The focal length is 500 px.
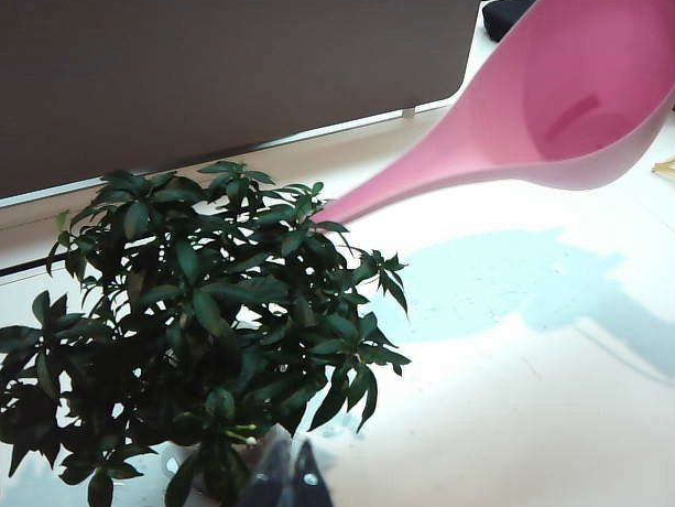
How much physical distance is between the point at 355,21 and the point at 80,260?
1.806ft

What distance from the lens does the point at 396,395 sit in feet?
1.751

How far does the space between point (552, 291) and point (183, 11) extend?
0.583 metres

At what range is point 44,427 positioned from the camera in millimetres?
282

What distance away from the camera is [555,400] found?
0.531 meters

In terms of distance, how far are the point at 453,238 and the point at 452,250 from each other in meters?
0.024

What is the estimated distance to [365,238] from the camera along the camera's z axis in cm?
70.2

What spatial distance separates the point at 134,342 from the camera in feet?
0.905

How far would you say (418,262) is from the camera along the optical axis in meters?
0.670

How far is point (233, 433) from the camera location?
0.680ft

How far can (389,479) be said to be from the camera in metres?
0.473

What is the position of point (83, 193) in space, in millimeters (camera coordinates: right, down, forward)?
(-380, -90, 757)

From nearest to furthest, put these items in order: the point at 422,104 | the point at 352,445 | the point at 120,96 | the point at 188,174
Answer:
1. the point at 352,445
2. the point at 120,96
3. the point at 188,174
4. the point at 422,104

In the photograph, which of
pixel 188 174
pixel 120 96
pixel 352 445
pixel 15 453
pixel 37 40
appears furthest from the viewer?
pixel 188 174

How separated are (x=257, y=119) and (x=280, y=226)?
0.540 m

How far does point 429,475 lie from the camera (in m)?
0.476

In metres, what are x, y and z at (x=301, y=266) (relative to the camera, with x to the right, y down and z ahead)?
(-0.022, 0.008, 0.296)

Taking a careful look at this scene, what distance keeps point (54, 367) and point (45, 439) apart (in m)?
0.043

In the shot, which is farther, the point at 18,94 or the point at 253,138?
the point at 253,138

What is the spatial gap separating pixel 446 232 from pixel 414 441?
31.6 centimetres

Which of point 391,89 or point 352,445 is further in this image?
point 391,89

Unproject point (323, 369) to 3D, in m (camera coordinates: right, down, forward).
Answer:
(-0.008, 0.062, 0.264)

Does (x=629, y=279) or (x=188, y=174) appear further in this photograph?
(x=188, y=174)
